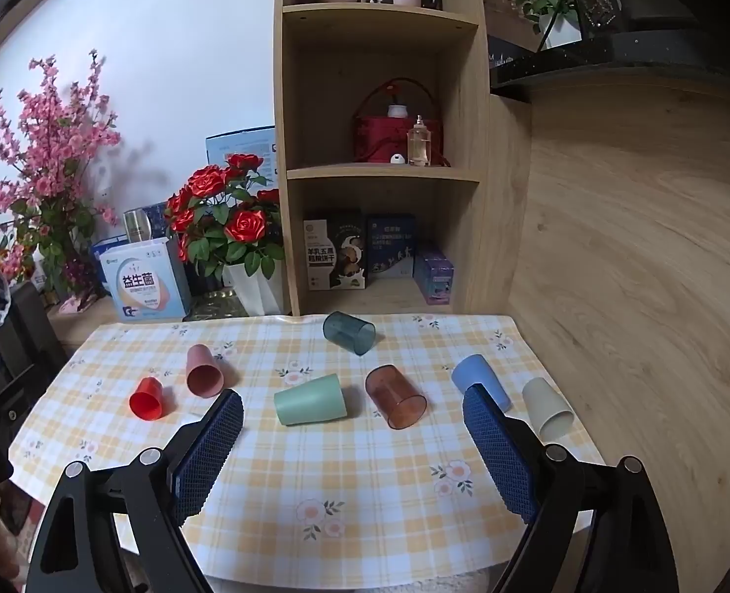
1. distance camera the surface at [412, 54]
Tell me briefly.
0.725 m.
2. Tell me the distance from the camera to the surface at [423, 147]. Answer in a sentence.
I'd estimate 0.650 m.
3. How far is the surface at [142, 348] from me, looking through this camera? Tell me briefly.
Maybe 0.616 m.
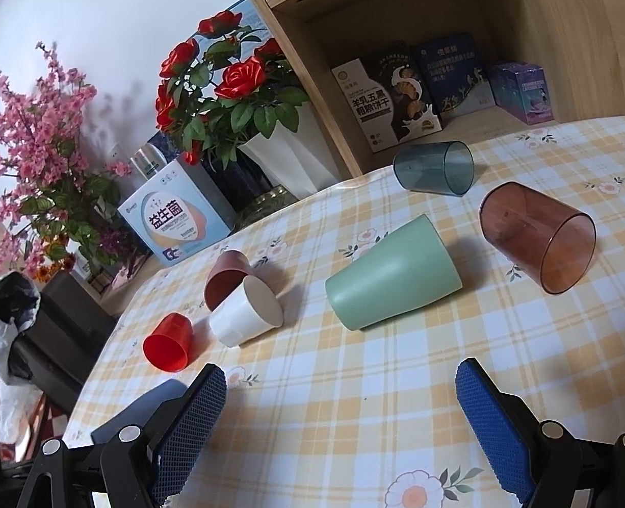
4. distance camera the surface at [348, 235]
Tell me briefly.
0.428 m.
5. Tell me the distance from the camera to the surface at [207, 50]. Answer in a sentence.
I'd estimate 0.392 m.
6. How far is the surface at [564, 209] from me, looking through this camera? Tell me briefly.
Maybe 0.176 m.
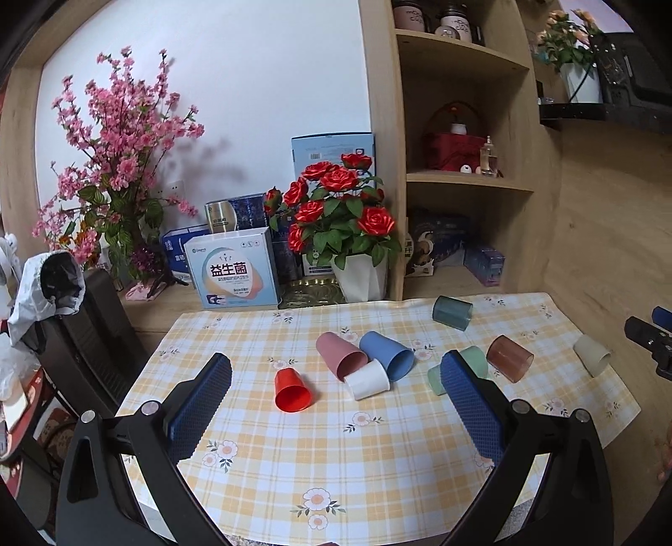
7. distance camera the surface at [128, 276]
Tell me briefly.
0.993 m.
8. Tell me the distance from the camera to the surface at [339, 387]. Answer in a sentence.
I'd estimate 0.477 m.
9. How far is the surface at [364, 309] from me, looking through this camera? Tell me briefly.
Maybe 0.705 m.
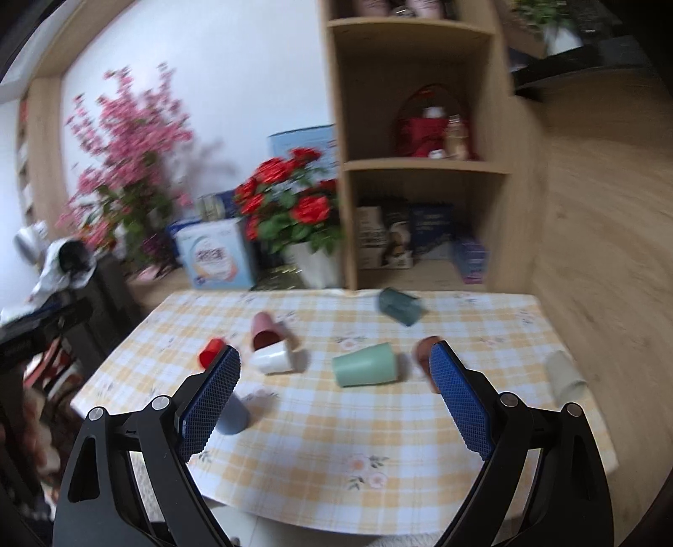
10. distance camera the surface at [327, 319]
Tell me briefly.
0.645 m.
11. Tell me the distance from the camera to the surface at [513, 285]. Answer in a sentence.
I'd estimate 0.625 m.
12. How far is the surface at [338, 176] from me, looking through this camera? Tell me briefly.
Maybe 0.581 m.
